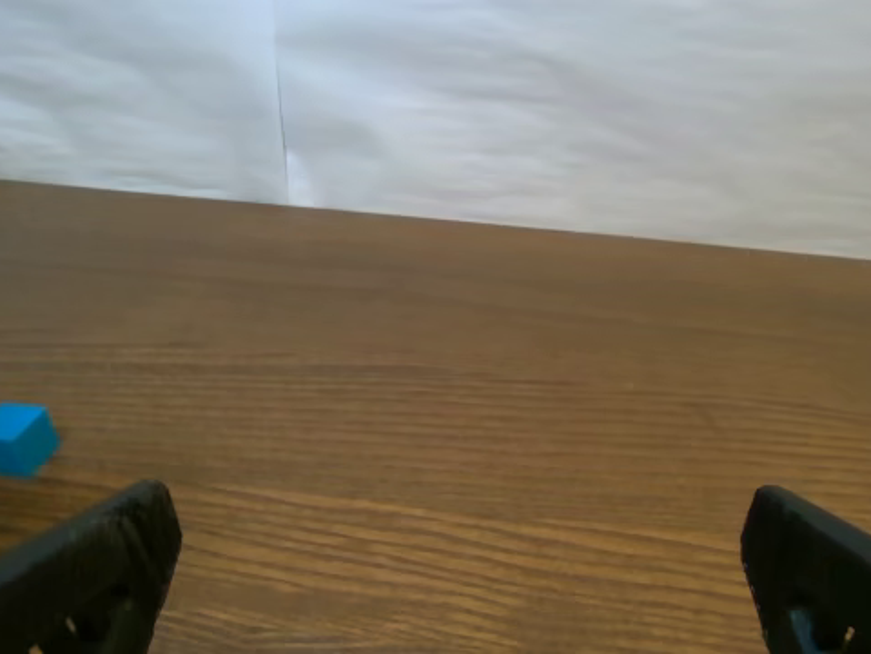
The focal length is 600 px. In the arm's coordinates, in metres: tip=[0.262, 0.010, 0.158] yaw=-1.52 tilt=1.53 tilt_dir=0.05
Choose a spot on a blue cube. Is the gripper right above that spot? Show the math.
Blue cube: at (11, 436)
Where the gripper would land: below the picture
Offset right in the picture ≈ -0.222 m
Offset up in the picture ≈ 0.157 m
Picture right, in the arm's axes = (cos(yaw), sin(yaw)) = (cos(-1.52), sin(-1.52)) = (0.051, -0.999)
Picture up, in the arm's axes = (-sin(yaw), cos(yaw)) = (0.999, 0.051)
Move = offset right × picture right + offset up × picture up = -0.222 × (0.051, -0.999) + 0.157 × (0.999, 0.051) = (0.146, 0.230) m
Target = tip + move = (0.262, 0.010) + (0.146, 0.230) = (0.408, 0.240) m
Distance to move = √(0.146² + 0.230²) = 0.272 m
Lined up (within 0.02 m)? 0.272 ≥ 0.02, so no
